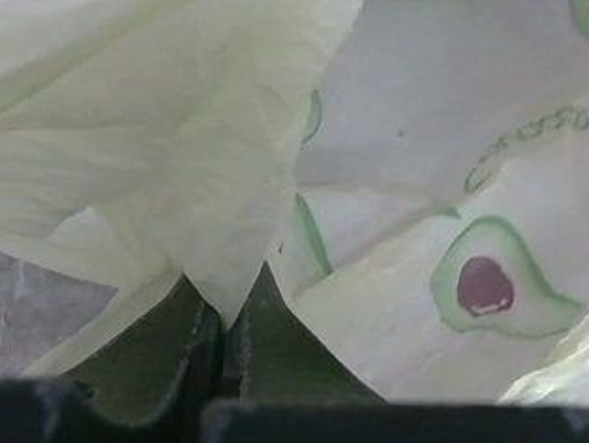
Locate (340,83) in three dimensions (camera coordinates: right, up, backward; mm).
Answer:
(18, 55, -293)

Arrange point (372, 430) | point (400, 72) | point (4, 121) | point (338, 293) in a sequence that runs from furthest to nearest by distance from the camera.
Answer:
point (400, 72)
point (338, 293)
point (4, 121)
point (372, 430)

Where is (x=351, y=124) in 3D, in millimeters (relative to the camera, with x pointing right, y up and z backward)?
(23, 39, -294)

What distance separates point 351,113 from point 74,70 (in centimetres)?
13.6

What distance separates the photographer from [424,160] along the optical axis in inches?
11.72

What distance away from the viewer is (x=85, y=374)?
8.1 cm

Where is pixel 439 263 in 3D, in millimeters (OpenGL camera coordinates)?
(56, -16, -289)

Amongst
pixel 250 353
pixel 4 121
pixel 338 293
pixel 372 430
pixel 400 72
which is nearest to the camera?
pixel 372 430

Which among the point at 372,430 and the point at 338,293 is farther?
the point at 338,293

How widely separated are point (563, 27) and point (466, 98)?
0.050m

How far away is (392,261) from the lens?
0.934ft

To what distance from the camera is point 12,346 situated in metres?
0.273

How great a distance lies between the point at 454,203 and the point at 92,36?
16.8 centimetres

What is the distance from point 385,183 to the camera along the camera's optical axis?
295mm

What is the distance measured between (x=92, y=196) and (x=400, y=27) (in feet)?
0.493

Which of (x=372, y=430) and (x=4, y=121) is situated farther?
(x=4, y=121)

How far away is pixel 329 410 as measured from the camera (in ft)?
0.112

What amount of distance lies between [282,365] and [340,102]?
0.217 metres

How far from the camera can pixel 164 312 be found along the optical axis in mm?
104

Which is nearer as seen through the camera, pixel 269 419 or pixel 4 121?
pixel 269 419

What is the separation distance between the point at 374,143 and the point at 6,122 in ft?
0.491

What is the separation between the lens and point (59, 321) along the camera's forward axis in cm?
28.0

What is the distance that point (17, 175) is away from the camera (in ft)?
0.682
